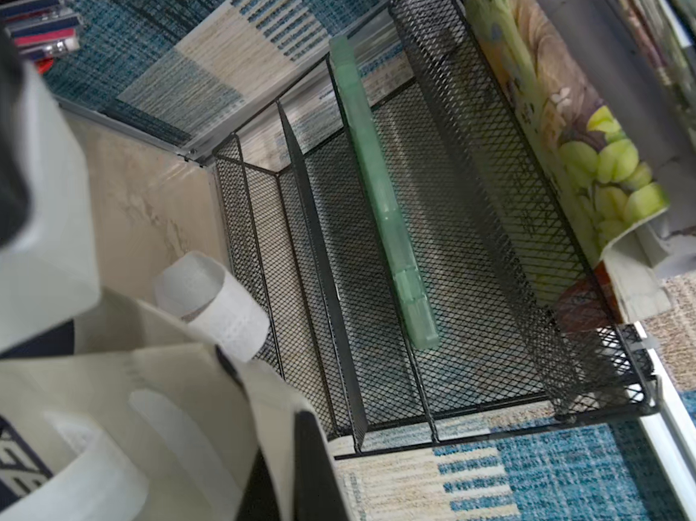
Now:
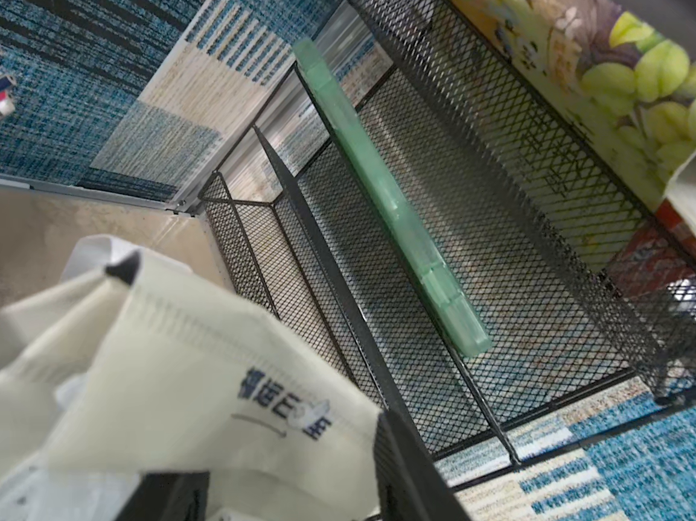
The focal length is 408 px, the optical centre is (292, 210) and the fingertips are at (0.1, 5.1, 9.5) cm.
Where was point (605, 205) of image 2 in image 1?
[558, 253]
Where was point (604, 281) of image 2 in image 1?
[549, 316]
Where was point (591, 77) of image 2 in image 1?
[566, 149]
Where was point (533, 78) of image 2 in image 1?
[527, 131]
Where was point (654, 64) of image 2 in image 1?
[613, 155]
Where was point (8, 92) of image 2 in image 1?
[74, 30]
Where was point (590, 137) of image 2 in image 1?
[560, 194]
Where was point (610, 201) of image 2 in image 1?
[563, 251]
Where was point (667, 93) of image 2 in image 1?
[616, 180]
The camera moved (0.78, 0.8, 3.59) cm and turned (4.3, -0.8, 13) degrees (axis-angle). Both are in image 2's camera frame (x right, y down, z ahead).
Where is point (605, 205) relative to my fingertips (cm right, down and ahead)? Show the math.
Same point in image 1: (558, 253)
Lens distortion: small
With the camera's turn undone = (558, 253) rotated by (-4.3, 0.8, -13) degrees = (574, 222)
Shift in x = 574 − 605 = -31 px
Pixels from centre = 574 − 292 = 282 px
Depth = (focal length × move right − pixels from centre × move ahead) / shift = (408 × 0.78 − 282 × 3.59) / (-31) = (318.24 − 1012.38) / (-31) = -694.14 / (-31) = 22.4 cm
Right of the camera = (x − centre x) × depth / focal length = (605 − 292) × 22.4 / 408 = 17.2 cm
Down from the camera = (y − centre y) × depth / focal length = (205 − 210) × 22.4 / 408 = -0.3 cm
Offset = (right, down, depth) − fingertips = (17.2, -0.3, 22.4) − (0.1, 5.1, 9.5) = (17.1, -5.4, 12.9) cm
Between the fingers? no
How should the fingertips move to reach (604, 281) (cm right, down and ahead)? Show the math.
Same point in image 1: (549, 316)
Lens distortion: small, but non-square pixels can throw off triangulation
Estimated depth ≈ 24.6 cm
Right of the camera ≈ 18.8 cm
Down from the camera ≈ 4.1 cm
Offset = (right, down, depth) − fingertips = (18.8, 4.1, 24.6) − (0.1, 5.1, 9.5) = (18.7, -1.0, 15.1) cm
Between the fingers? no
